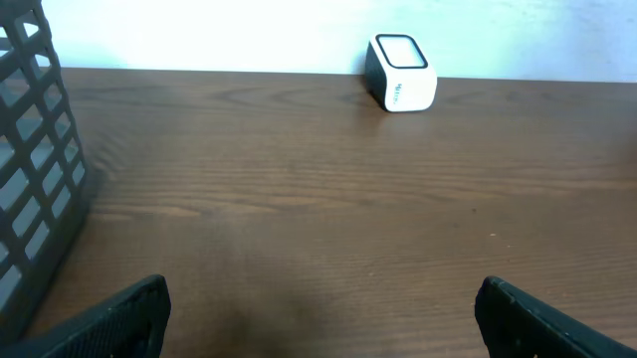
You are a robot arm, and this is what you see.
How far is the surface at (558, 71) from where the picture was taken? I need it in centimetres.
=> 69.8 cm
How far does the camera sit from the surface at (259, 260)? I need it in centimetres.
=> 28.0 cm
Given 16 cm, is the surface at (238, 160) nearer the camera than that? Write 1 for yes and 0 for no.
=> 0
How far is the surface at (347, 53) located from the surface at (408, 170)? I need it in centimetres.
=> 30.0 cm
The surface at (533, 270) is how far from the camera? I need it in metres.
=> 0.301 m
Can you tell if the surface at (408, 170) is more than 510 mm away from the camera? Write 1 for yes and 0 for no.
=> 0
